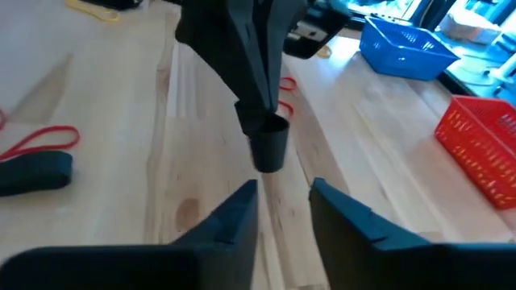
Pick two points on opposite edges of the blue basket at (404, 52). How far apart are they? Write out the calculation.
Physical span ≈ 16.0 cm
Edges: (361, 42), (452, 62)
Span in pixels = √((452 − 361)² + (62 − 42)²) = 93 px
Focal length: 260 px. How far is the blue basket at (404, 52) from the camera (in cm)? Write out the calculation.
Depth = focal length × physical span / span in pixels = 260 × 16.0 / 93 = 44.7 cm
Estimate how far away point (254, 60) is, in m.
0.147
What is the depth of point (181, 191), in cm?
21.1
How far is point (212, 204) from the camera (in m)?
0.210
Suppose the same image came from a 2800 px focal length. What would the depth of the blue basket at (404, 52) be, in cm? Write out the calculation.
Depth = focal length × physical span / span in pixels = 2800 × 16.0 / 93 = 481.7 cm
